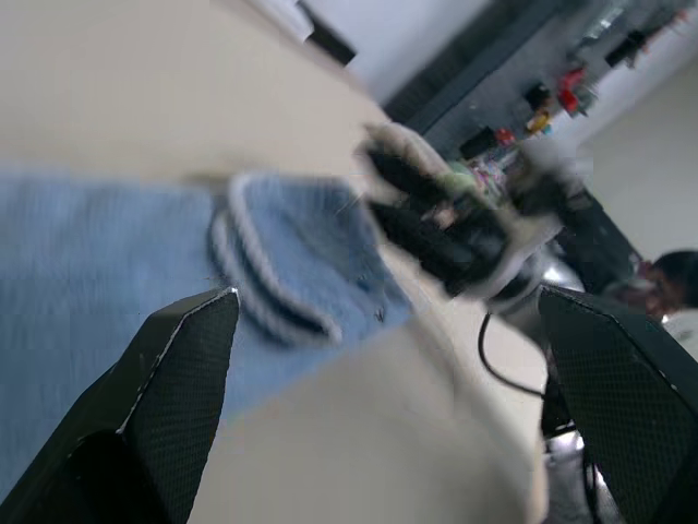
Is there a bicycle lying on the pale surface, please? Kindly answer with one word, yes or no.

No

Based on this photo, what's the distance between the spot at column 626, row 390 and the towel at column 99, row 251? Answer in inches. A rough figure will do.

6 in

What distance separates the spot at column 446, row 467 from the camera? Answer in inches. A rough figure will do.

10 in

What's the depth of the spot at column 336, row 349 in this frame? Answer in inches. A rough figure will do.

10 in

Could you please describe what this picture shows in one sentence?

A tilted, blurry view from a robot's gripper shows a blue cloth with one end folded over on a pale surface, with another robotic arm and a cluttered room in the background.

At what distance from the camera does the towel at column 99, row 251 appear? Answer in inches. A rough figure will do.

6 in

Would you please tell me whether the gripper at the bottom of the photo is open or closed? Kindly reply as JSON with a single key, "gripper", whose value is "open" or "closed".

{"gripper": "open"}

